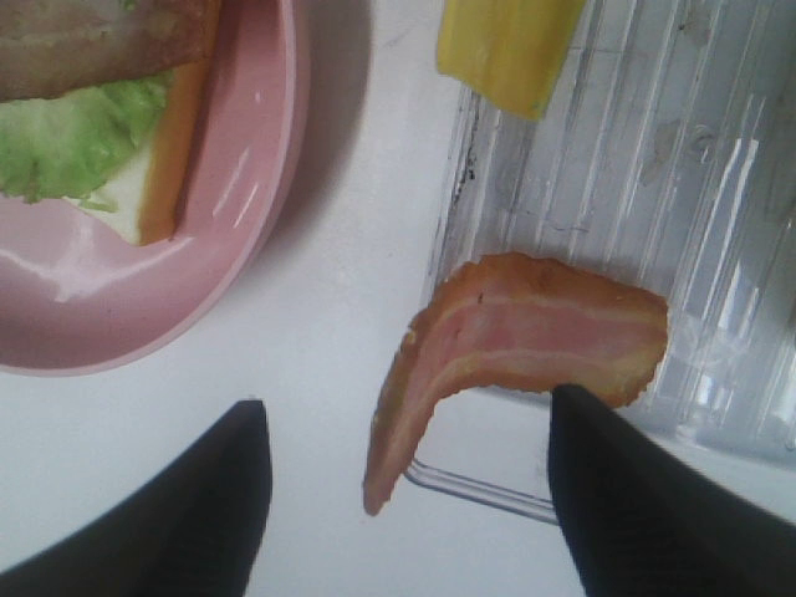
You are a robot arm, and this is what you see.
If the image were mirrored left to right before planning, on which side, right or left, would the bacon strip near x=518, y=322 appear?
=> left
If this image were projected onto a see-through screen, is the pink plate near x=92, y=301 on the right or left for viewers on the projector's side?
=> left
